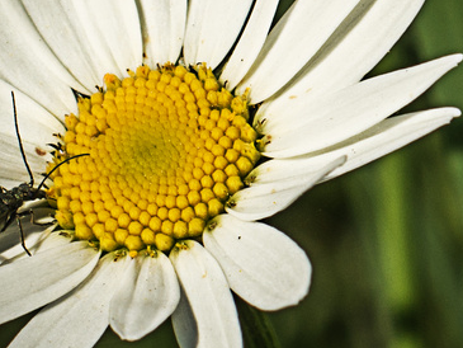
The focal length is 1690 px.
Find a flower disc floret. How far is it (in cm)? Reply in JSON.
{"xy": [151, 160], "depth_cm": 11.1}
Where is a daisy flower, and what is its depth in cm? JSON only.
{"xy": [113, 107], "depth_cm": 11.6}
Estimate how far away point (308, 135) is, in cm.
10.7
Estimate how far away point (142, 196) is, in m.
0.110
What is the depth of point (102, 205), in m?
0.111
